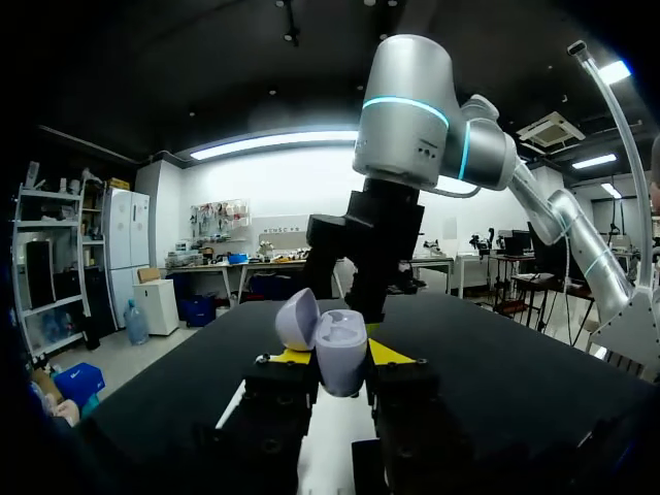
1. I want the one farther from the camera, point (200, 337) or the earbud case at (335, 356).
point (200, 337)
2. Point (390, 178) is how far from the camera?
19.1 cm
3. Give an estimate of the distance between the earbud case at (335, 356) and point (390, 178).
16.1 cm
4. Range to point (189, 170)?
296.8 cm
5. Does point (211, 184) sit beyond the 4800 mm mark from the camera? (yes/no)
no
